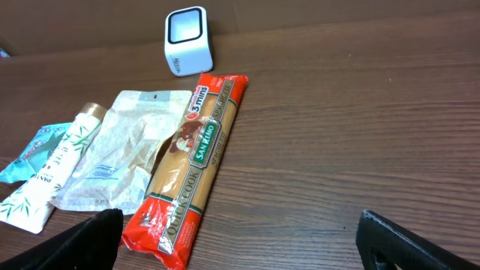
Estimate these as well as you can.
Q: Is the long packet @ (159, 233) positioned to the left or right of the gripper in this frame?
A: Left.
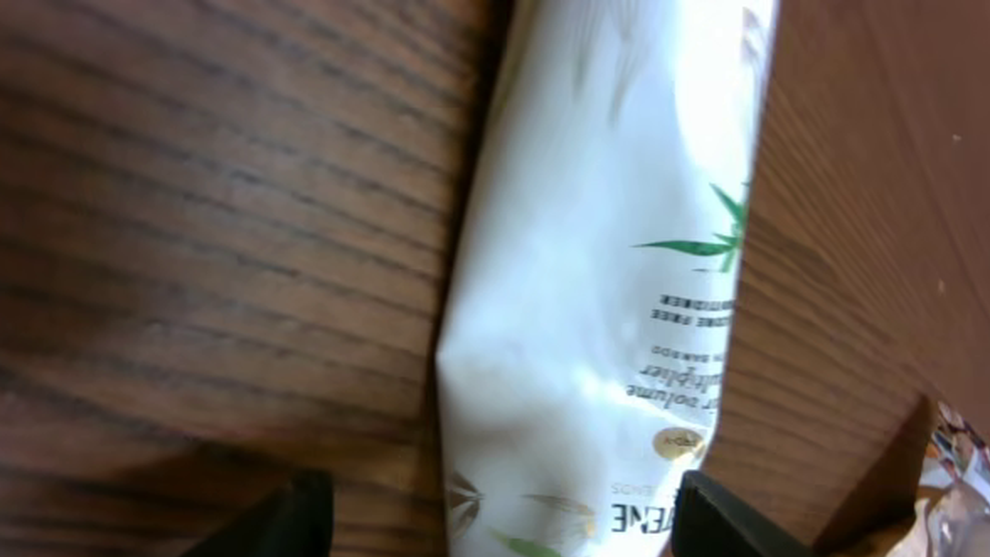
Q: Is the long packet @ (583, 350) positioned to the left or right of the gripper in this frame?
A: Right.
